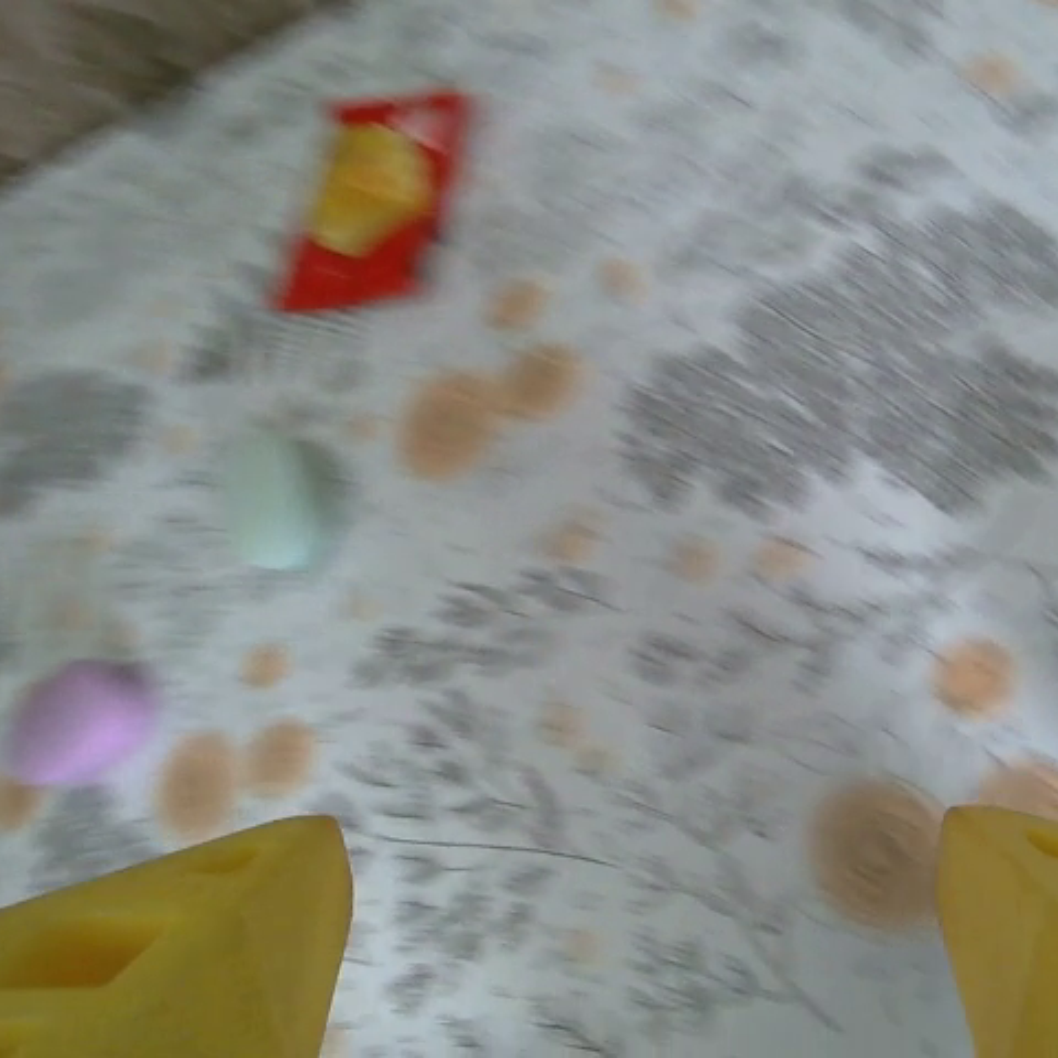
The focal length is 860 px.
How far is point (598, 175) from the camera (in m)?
0.350
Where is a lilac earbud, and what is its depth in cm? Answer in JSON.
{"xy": [84, 717], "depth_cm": 33.6}
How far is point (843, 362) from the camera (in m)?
0.284
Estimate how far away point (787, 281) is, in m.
0.301
